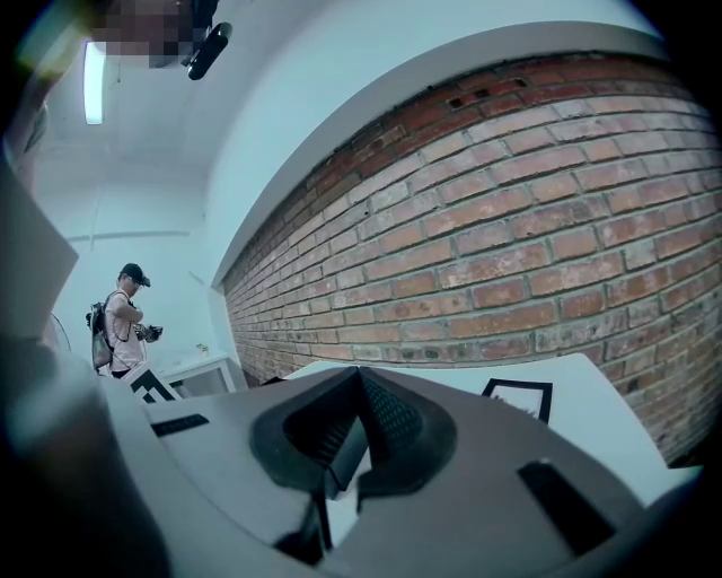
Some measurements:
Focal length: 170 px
| the spot at (x=491, y=297) z distance from camera | 29.8 cm |
| the spot at (x=335, y=158) z distance from camera | 49.3 cm |
| the spot at (x=252, y=344) z distance from camera | 115.0 cm |
| the spot at (x=264, y=331) z distance from camera | 94.8 cm |
| the spot at (x=258, y=382) z distance from camera | 121.4 cm |
